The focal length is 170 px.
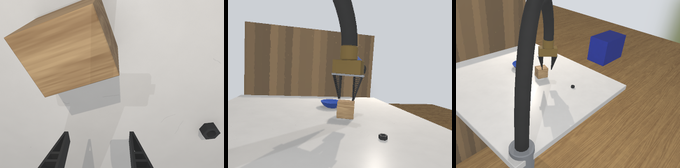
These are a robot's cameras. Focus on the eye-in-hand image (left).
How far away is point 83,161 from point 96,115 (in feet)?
0.325

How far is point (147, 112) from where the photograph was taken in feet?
0.701

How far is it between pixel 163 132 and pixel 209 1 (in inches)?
6.31

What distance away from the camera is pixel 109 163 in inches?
10.68

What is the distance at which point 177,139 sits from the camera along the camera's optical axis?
0.241m

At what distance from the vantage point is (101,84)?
0.629ft

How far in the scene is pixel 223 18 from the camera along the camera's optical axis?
15.4cm

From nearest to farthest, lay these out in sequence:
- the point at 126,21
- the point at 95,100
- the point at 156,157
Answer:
the point at 126,21, the point at 95,100, the point at 156,157

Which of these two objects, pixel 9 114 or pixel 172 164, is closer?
pixel 9 114

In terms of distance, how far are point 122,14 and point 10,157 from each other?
26.4 cm

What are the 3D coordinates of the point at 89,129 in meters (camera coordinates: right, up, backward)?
(-0.030, -0.061, -0.231)

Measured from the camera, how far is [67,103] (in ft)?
0.679

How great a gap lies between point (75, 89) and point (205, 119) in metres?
0.165

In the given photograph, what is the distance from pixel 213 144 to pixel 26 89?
0.846 ft

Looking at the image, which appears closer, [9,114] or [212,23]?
[212,23]

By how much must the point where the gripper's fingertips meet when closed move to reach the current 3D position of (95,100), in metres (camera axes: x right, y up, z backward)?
(-0.010, 0.020, -0.074)

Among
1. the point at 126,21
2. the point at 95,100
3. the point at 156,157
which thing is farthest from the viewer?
the point at 156,157

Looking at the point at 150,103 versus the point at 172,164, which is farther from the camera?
the point at 172,164

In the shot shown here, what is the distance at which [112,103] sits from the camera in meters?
0.206

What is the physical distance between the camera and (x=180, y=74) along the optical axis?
185mm

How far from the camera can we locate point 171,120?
0.220 meters

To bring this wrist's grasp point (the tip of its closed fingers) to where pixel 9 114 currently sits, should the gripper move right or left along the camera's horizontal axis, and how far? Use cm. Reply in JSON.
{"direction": "left", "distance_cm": 11.8}

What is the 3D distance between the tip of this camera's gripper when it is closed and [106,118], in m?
0.090

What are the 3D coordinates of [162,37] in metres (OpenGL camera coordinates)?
(0.047, 0.044, -0.163)

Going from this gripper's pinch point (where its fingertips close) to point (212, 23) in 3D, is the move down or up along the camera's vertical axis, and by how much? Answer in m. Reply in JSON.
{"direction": "up", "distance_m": 0.094}

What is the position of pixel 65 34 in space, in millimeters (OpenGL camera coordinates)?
(-28, 30, -105)

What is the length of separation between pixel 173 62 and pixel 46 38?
0.125 m
